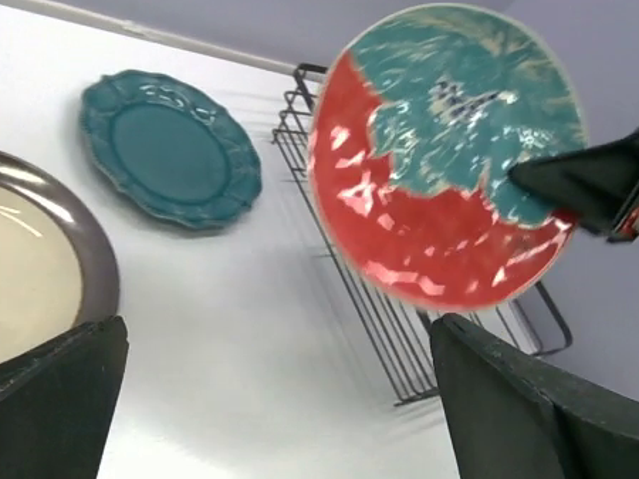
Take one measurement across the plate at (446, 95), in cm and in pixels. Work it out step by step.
True size ≈ 21.0 cm
Edges: (425, 306), (466, 6)
Size in pixels = sqrt((466 - 425)^2 + (306 - 6)^2) = 303 px
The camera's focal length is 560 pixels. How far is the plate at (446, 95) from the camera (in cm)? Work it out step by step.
Distance = focal length * true size / size in pixels = 560 * 21.0 / 303 = 38.8 cm
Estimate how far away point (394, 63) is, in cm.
38.1
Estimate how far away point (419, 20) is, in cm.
37.9
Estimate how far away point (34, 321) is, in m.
0.426
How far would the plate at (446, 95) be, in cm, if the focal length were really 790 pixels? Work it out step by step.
Distance = focal length * true size / size in pixels = 790 * 21.0 / 303 = 54.8 cm
